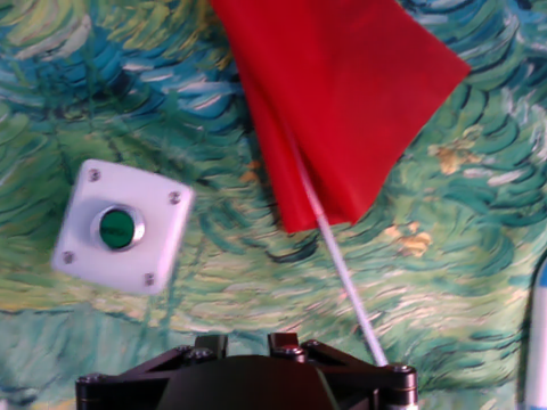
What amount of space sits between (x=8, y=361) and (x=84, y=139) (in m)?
0.179

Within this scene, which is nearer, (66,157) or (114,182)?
(114,182)

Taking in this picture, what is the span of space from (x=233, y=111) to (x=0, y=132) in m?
0.176

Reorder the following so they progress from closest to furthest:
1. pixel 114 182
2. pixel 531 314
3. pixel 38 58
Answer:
pixel 114 182 < pixel 38 58 < pixel 531 314

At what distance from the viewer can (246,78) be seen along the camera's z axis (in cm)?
38.8

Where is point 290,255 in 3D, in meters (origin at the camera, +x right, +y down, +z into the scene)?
(0.013, 0.040, 0.402)

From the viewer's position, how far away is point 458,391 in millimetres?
413

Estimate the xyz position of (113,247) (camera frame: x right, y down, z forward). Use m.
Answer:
(-0.098, 0.026, 0.309)

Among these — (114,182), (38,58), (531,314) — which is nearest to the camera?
(114,182)

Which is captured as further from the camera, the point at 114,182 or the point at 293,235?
the point at 293,235

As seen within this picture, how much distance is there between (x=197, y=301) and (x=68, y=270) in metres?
0.110

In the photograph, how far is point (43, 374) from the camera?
386mm

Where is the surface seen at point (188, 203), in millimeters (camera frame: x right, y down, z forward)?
(-55, -1, 330)

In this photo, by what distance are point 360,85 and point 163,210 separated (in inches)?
7.21

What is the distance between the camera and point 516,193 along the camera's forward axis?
0.418 m

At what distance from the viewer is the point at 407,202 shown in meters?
0.411

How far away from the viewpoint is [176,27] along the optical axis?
1.296ft

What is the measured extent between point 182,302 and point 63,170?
0.137 metres

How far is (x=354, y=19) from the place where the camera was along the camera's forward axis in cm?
40.5

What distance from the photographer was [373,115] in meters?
0.400

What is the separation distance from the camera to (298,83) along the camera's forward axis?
15.00 inches

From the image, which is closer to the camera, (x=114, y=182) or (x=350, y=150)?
(x=114, y=182)

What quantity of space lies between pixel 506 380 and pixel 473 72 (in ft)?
0.803
